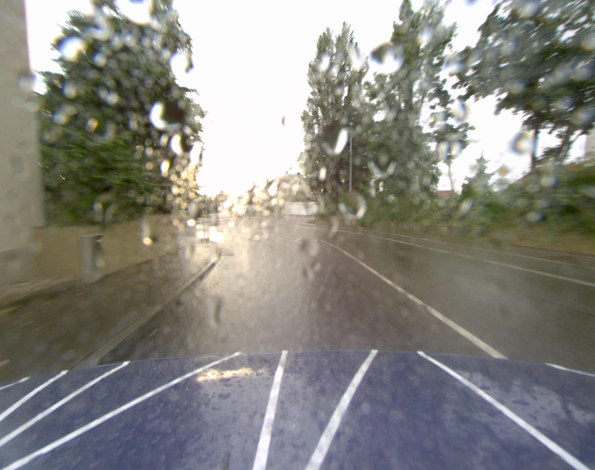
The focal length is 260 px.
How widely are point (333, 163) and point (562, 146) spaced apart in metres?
16.8

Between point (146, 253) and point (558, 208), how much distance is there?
14851 millimetres

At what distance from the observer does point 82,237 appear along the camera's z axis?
231 inches

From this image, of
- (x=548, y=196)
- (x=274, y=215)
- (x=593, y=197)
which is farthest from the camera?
(x=274, y=215)

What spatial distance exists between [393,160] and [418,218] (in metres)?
6.02

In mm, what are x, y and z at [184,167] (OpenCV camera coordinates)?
(-4517, -2666, 10136)

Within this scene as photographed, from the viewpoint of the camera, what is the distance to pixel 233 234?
76.8 feet

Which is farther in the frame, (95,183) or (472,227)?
(472,227)

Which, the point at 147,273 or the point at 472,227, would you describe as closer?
the point at 147,273

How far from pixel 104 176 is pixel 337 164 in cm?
2280

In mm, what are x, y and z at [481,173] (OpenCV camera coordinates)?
(31594, -10727, 46532)

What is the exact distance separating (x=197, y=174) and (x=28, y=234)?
23.5ft

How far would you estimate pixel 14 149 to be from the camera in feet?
16.6

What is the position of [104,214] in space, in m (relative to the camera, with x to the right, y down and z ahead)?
(-4.88, -0.51, 6.41)

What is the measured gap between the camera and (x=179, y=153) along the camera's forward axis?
10.1 m

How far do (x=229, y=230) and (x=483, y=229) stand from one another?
21.9 metres

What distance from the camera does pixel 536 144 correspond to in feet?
52.2

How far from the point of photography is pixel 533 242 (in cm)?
988

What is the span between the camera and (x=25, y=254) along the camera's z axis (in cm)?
543

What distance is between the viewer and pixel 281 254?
11.1 meters

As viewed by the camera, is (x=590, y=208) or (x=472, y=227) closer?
(x=590, y=208)

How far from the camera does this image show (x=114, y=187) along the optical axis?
5.74 metres

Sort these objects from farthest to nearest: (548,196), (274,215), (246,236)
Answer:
(274,215) > (246,236) > (548,196)
